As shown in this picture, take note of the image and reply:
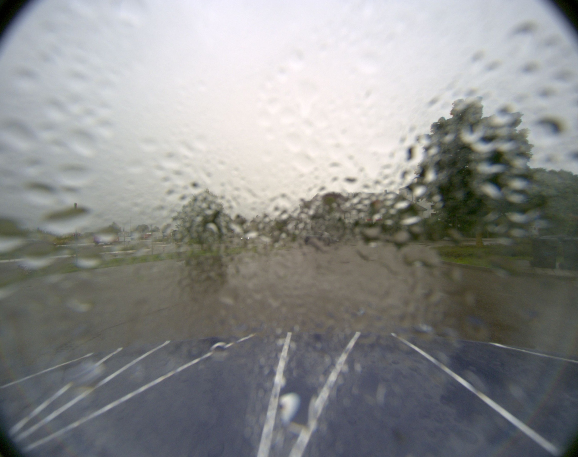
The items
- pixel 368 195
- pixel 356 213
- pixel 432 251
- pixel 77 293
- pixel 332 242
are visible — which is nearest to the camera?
pixel 77 293

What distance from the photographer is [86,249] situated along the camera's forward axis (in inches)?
954

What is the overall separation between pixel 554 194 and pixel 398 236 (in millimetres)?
16099

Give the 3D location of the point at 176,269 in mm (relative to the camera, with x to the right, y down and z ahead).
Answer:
(-5163, 1731, 9197)

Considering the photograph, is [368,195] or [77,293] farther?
[368,195]

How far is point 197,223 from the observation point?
54.0 feet

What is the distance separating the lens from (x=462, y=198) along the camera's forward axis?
9217 mm

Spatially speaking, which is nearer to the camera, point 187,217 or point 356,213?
point 187,217

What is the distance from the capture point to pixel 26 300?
511cm

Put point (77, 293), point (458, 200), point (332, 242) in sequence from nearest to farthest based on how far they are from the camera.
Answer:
point (77, 293) < point (458, 200) < point (332, 242)

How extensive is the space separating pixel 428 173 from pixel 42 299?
1549cm

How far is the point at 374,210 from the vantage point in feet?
181

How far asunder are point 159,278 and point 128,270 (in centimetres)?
275

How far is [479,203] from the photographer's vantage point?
28.6ft

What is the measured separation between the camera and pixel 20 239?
31.3m

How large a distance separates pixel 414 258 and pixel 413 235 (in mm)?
23230

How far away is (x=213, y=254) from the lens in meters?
13.9

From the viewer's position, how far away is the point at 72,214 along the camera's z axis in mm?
8746

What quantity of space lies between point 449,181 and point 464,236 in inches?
1211

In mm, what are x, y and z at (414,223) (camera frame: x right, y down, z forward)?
(18588, -1099, 30239)

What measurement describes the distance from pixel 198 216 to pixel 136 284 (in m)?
13.4

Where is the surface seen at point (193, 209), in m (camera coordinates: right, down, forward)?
(-8.18, -1.81, 17.26)

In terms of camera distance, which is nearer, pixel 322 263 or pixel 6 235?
pixel 322 263
